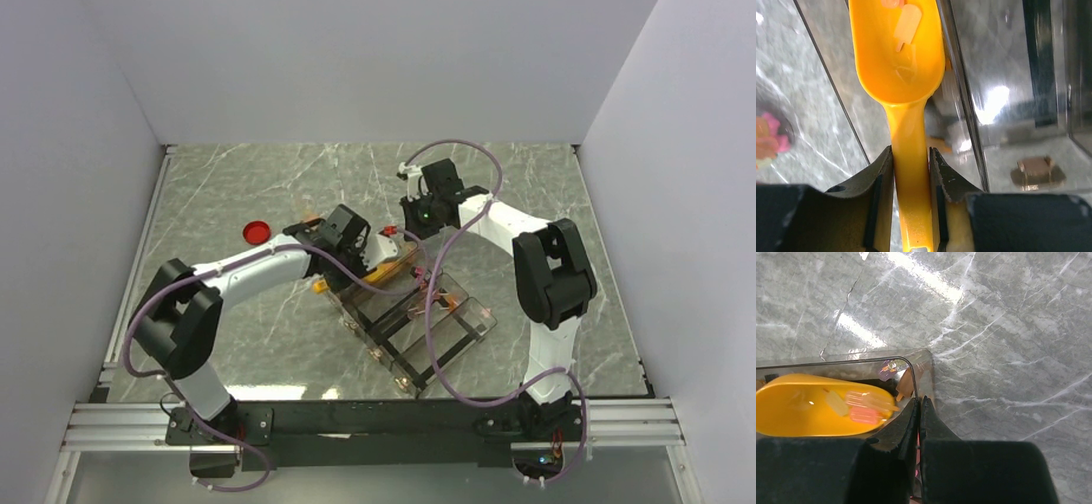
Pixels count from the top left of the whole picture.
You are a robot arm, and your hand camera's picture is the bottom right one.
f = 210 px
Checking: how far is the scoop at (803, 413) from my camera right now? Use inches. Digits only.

8

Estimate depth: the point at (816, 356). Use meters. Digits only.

0.21

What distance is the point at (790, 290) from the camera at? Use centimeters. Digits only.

20

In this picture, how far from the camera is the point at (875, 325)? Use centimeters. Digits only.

19

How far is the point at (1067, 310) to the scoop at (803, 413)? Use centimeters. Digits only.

24

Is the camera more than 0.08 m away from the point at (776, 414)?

yes

